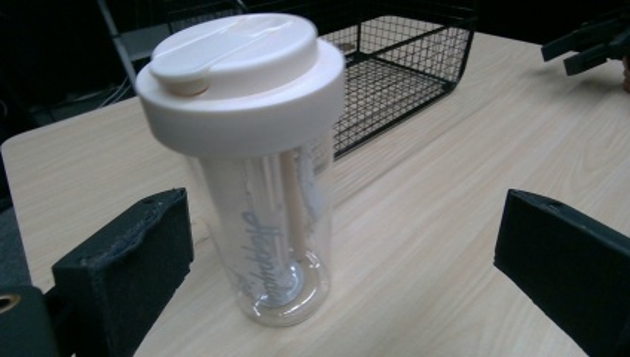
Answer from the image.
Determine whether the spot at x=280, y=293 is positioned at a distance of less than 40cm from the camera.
Yes

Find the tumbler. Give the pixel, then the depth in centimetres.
x=260, y=179, 12.9cm

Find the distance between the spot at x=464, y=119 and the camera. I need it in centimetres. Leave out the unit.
41.3

